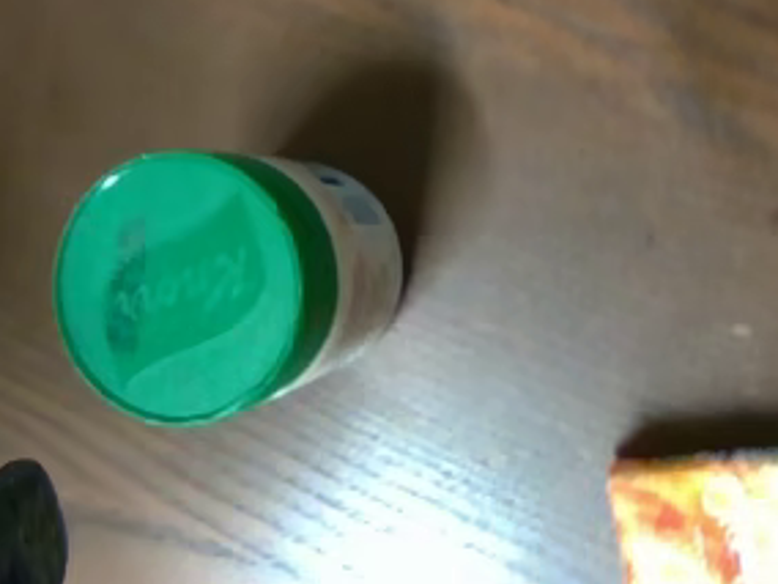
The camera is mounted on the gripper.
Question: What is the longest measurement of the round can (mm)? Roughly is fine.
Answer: approximately 94 mm

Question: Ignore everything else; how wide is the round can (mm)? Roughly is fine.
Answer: approximately 60 mm

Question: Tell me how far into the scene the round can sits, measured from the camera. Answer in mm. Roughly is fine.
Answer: approximately 207 mm

